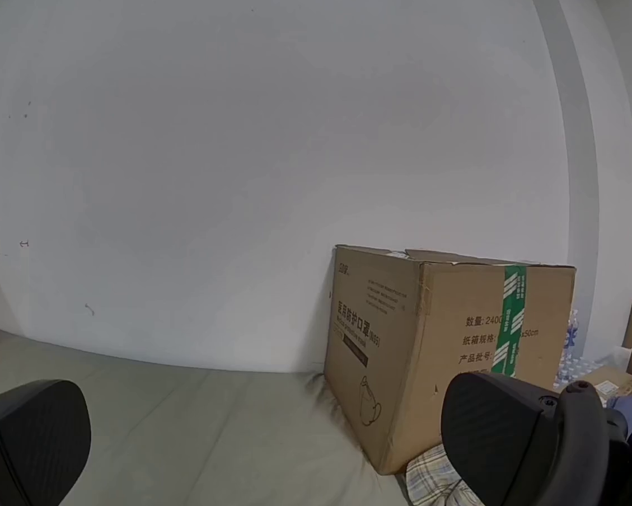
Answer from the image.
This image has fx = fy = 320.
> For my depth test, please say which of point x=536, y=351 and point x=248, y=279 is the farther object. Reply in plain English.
Point x=248, y=279 is the more distant one.
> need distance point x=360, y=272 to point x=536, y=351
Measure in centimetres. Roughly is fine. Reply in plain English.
It comes to 54 centimeters.
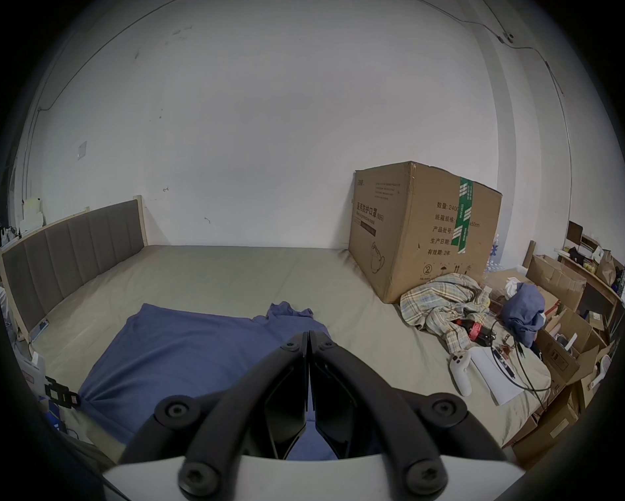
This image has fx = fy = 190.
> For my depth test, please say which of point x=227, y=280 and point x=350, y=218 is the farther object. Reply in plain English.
Point x=350, y=218 is the more distant one.
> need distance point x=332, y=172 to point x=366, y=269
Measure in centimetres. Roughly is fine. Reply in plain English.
It comes to 60 centimeters.
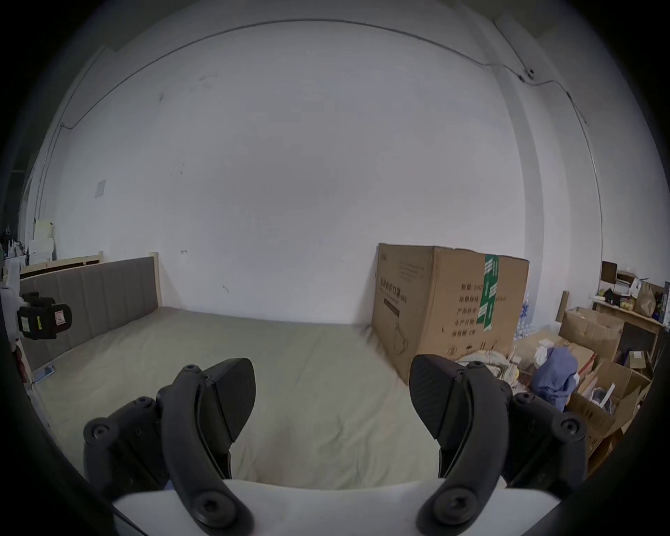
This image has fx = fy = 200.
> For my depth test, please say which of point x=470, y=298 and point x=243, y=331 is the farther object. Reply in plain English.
Point x=243, y=331 is the more distant one.
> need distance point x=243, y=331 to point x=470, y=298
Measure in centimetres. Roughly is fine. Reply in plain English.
It comes to 103 centimeters.
